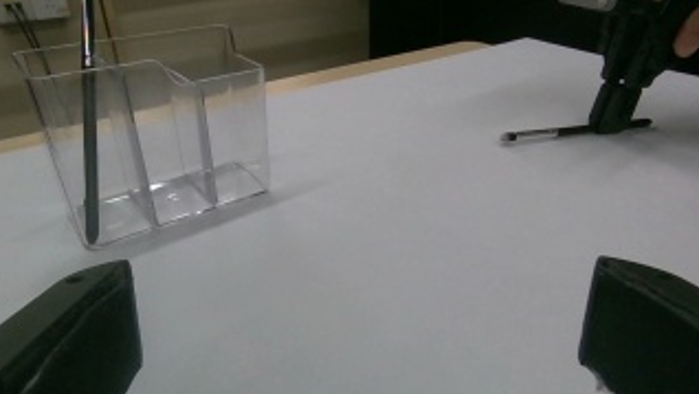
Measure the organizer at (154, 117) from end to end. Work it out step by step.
Physical size ≈ 12.5 cm
Endpoints: (50, 154), (262, 79)
Size in the image = √((262 − 50)² + (154 − 79)²) = 225 px
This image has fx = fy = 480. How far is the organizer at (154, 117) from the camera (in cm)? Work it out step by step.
Distance from the camera = focal length × physical size ÷ size in the image = 480 × 12.5 ÷ 225 = 26.7 cm
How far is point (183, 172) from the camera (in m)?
0.290
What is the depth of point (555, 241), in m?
0.291
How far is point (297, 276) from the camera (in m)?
0.266
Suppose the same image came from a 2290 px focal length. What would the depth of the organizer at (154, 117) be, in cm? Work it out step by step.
Distance from the camera = focal length × physical size ÷ size in the image = 2290 × 12.5 ÷ 225 = 127.2 cm
